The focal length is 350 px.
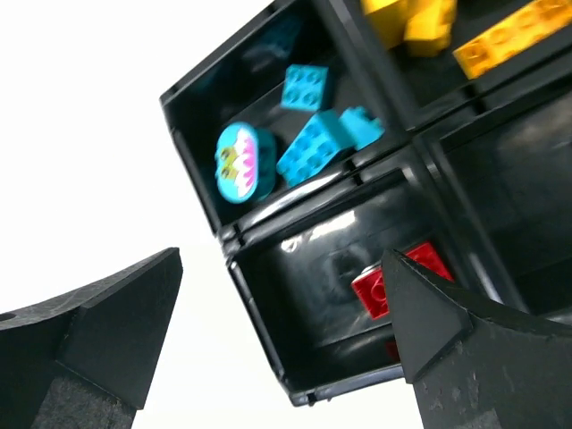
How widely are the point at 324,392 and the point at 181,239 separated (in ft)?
0.689

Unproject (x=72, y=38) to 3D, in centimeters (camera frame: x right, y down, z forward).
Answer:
(-25.8, -20.2, 40.4)

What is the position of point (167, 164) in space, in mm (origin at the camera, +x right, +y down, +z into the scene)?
(-130, -48, 359)

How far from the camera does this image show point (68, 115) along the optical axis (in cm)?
41.5

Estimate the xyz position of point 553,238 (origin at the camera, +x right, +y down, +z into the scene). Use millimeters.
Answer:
(172, 17, 230)

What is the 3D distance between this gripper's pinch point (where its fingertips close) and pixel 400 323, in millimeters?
55

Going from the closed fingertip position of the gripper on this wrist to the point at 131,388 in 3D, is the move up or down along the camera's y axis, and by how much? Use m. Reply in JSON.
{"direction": "down", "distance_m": 0.034}

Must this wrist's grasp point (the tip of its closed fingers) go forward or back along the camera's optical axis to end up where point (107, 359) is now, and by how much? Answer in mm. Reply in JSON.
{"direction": "back", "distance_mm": 58}

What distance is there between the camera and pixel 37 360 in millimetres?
67

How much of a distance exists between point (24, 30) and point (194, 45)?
0.272 meters

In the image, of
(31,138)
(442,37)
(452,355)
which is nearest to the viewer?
(452,355)

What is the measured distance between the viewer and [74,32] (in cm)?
40.3

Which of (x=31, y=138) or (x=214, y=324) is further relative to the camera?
(x=31, y=138)

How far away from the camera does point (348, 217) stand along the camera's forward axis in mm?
286

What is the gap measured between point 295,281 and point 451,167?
171 millimetres

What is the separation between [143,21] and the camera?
36.0 cm

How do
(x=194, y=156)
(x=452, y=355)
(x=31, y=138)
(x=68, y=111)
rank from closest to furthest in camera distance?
(x=452, y=355)
(x=194, y=156)
(x=68, y=111)
(x=31, y=138)

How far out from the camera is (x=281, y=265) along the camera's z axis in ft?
1.025

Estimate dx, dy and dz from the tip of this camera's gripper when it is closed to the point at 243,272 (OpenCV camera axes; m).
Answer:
(-0.035, 0.029, 0.133)

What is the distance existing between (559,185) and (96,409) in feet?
0.891

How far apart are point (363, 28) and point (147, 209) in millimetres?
283

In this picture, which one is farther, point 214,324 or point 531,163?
point 214,324

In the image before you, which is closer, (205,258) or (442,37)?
(442,37)

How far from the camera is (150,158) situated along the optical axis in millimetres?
368

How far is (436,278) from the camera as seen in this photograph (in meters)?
0.109

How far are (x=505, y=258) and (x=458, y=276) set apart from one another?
0.079 m

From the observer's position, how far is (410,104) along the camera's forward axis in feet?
0.617
